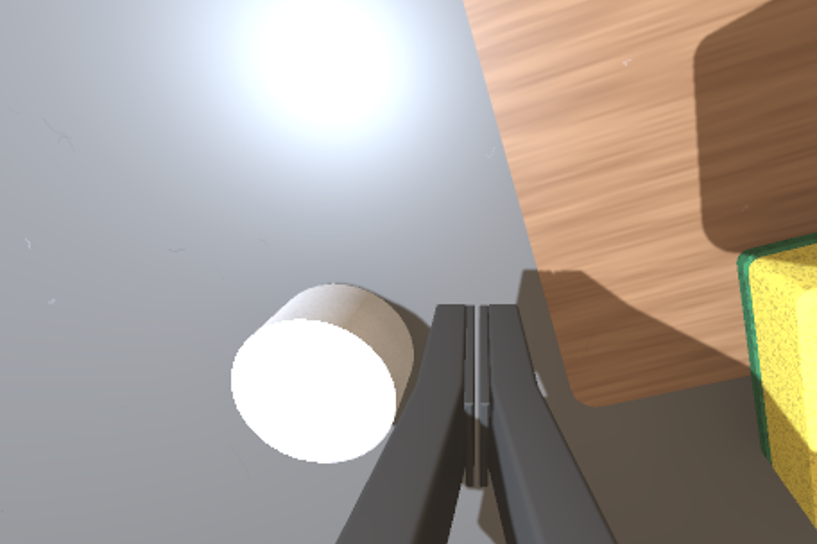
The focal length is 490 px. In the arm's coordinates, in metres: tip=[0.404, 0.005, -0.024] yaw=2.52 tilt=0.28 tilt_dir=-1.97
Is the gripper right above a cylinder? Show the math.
Cylinder: at (325, 374)
Where the gripper would land: (485, 283)
Error right in the image: about -0.038 m
Error up in the image: about -0.015 m
Image right, in the arm's axes = (cos(yaw), sin(yaw)) = (cos(2.52), sin(2.52)) = (-0.813, 0.582)
Image up, in the arm's axes = (-sin(yaw), cos(yaw)) = (-0.582, -0.813)
Move = error right * image right + error up * image up = -0.038 * (-0.813, 0.582) + (-0.015) * (-0.582, -0.813) = (0.040, -0.010) m
Goal = tip + move = (0.404, 0.005) + (0.040, -0.010) = (0.444, -0.005) m
Length of the move = sqrt(0.040^2 + (-0.010)^2) = 0.041 m
Lined up (within 0.02 m)? 0.041 >= 0.02, so no
